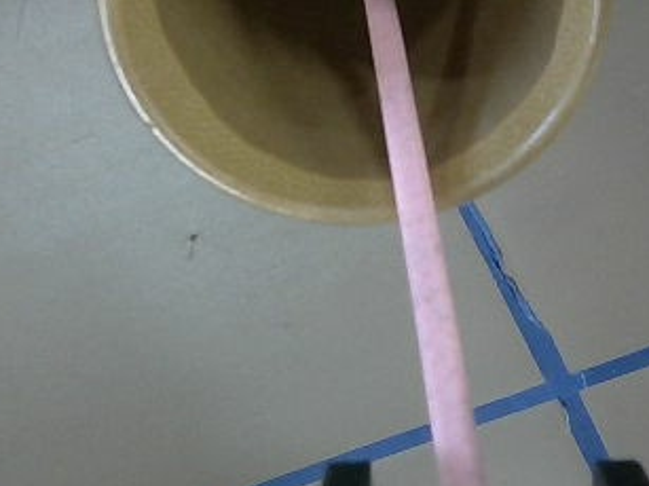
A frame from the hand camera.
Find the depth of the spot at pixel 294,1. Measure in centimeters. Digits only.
23.5
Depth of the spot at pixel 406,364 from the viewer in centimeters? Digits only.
38.3
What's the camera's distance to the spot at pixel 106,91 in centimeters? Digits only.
31.1
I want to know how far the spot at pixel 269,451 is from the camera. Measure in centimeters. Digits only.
41.4
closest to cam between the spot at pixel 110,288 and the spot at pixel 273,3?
spot at pixel 273,3
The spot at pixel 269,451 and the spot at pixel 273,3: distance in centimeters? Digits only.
23.4
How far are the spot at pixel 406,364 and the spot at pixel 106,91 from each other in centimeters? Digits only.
15.6
